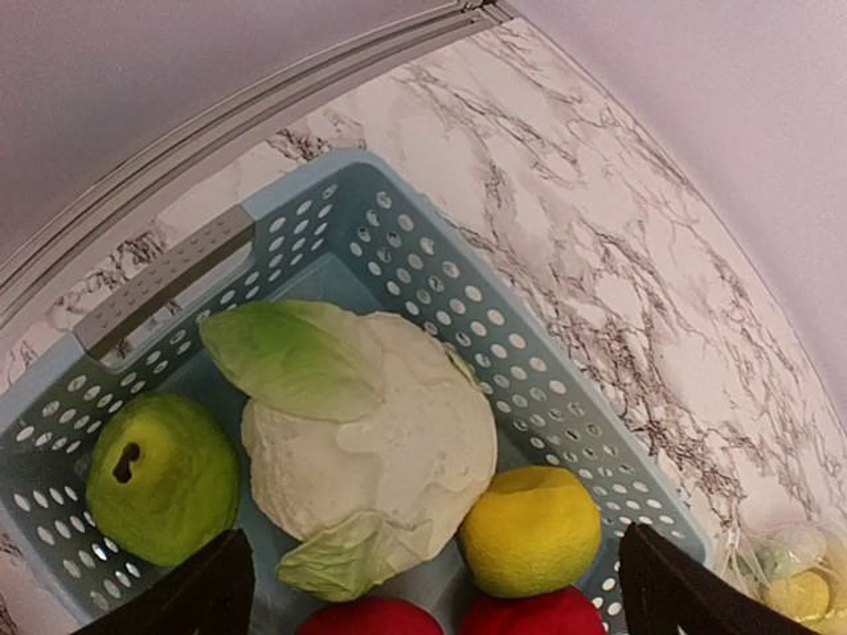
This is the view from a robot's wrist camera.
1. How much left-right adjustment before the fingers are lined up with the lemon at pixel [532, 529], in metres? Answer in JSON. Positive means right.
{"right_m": 0.043}
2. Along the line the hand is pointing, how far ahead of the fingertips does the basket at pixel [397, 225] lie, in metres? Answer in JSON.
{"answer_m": 0.143}
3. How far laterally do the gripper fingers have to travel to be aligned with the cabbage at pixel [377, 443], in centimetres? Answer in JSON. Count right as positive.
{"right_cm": -2.1}
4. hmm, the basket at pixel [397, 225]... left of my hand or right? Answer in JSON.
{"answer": "left"}
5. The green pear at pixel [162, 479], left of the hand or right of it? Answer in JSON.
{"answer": "left"}
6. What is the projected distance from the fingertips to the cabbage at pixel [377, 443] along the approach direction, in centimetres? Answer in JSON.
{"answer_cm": 6.3}
